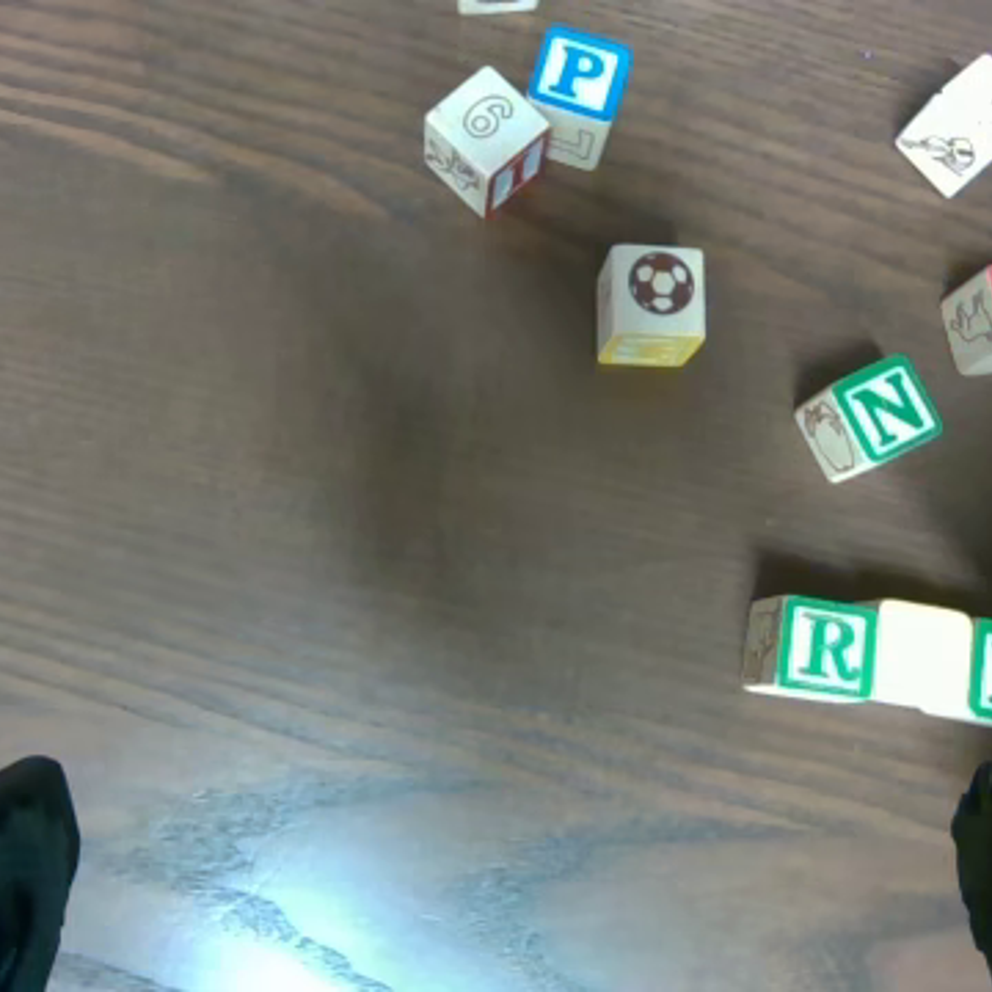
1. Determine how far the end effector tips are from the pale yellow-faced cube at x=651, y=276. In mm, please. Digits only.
220
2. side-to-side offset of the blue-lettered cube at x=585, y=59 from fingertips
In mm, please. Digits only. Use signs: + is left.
-26
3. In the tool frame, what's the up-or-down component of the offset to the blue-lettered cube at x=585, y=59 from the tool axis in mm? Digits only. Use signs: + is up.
+72
